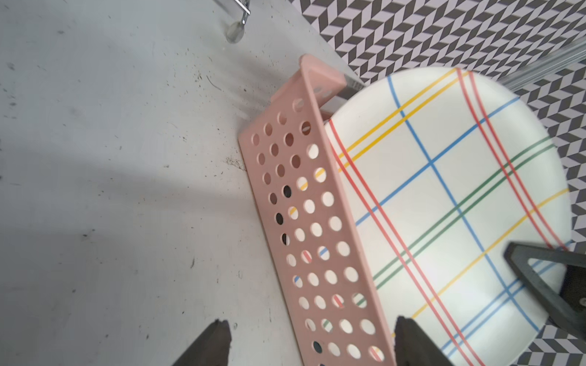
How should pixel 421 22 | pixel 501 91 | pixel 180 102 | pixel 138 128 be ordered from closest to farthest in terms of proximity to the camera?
1. pixel 138 128
2. pixel 180 102
3. pixel 501 91
4. pixel 421 22

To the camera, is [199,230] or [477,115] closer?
[199,230]

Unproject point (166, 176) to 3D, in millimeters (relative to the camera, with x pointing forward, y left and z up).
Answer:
(154, 81, 4)

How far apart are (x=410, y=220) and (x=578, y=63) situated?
72.0cm

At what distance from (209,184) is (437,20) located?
498 mm

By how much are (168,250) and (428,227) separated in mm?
200

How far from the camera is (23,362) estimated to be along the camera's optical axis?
0.297ft

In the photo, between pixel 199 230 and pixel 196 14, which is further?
pixel 196 14

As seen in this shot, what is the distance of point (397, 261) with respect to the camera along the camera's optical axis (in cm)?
21.0

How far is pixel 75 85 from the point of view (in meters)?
0.132

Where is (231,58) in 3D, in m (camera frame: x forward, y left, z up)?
(0.240, 0.061, 0.115)

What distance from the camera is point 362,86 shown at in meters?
0.221

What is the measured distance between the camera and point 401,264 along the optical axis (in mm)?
210

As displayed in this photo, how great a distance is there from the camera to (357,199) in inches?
8.01

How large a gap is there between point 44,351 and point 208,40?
0.227 meters

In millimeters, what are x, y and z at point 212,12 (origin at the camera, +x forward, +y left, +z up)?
(238, 79, 156)

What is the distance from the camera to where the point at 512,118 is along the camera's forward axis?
211 millimetres

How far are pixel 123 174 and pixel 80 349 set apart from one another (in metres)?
0.079

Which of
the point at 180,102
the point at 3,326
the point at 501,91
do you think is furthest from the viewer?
the point at 501,91

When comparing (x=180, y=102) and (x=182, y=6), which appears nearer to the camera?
(x=180, y=102)

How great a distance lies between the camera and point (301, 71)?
160 millimetres

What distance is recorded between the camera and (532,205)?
21.8 cm
